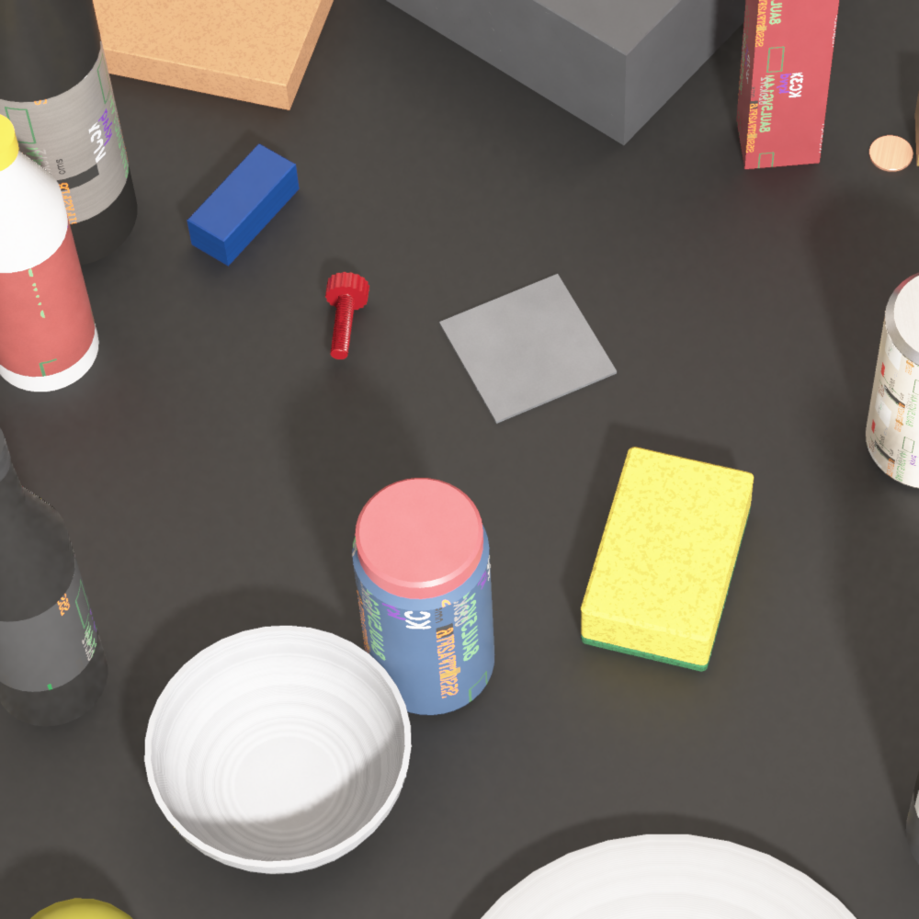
Report the depth value at the bowl located at (278, 749).
1) 210 cm
2) 304 cm
3) 101 cm
4) 145 cm
4)
The point at (293, 205) is how far from the camera?
1) 164 cm
2) 254 cm
3) 392 cm
4) 106 cm
1)
The coin located at (890, 153) — depth?
1) 165 cm
2) 1237 cm
3) 322 cm
4) 632 cm
1)
how far away is the bolt located at (345, 301) from the camera in this shot
1) 159 cm
2) 230 cm
3) 334 cm
4) 109 cm
1)
Can you tell me whether the tile located at (527, 348) or the point at (449, 579) is closer to the camera?
1) the point at (449, 579)
2) the tile located at (527, 348)
1)
How far away from the viewer does the point at (288, 720) sit?
1) 146 cm
2) 273 cm
3) 78 cm
1)
How far apart are the bowl located at (278, 749) and the bolt located at (345, 301) in real space, point to point?
1) 14 cm
2) 27 cm
3) 19 cm
4) 39 cm
2)
Where along the depth axis is the point at (610, 630), counting from the camera?
1) 54 cm
2) 33 cm
3) 146 cm
4) 89 cm
3)
